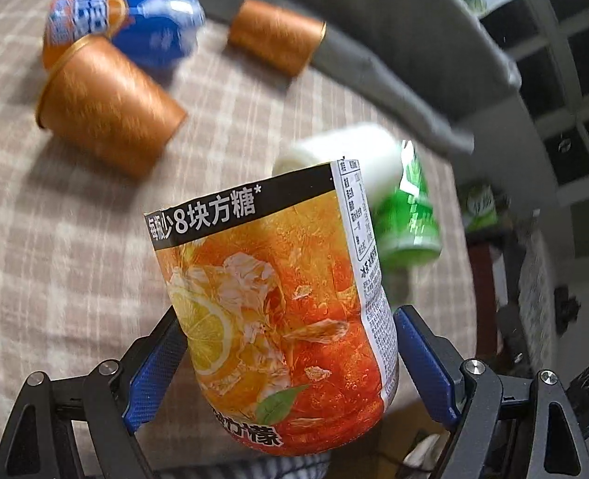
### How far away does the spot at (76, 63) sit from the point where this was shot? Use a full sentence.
The camera sees the spot at (76, 63) at a depth of 9.3 cm.

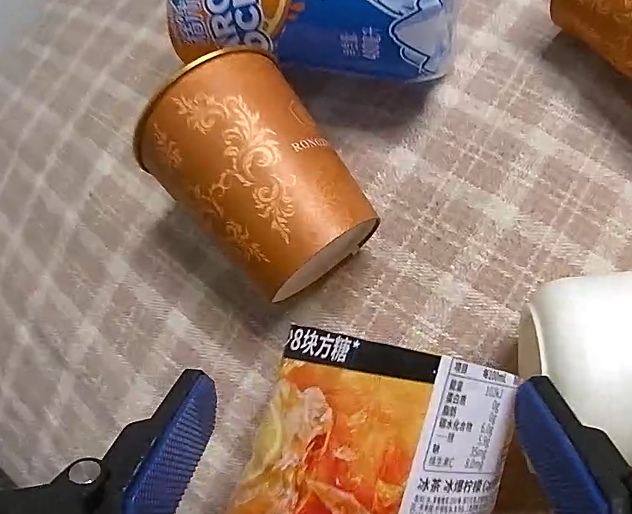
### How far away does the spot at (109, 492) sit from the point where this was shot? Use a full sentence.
The camera sees the spot at (109, 492) at a depth of 6.8 cm.

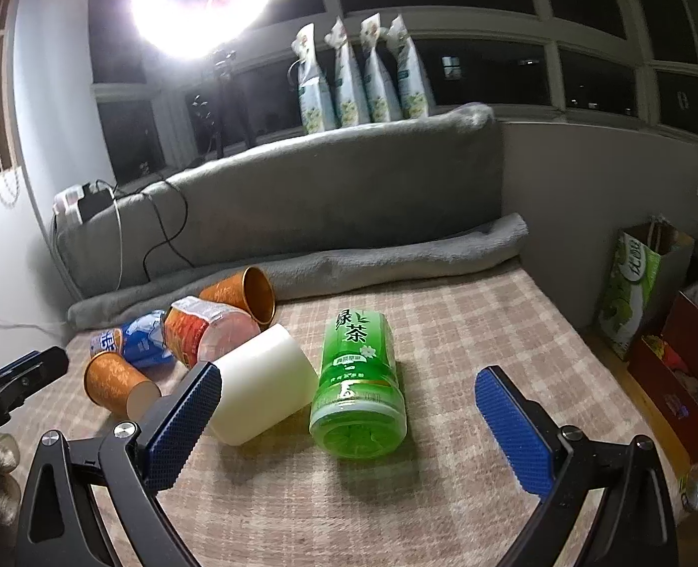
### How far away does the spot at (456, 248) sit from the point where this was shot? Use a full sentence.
The camera sees the spot at (456, 248) at a depth of 34.8 cm.

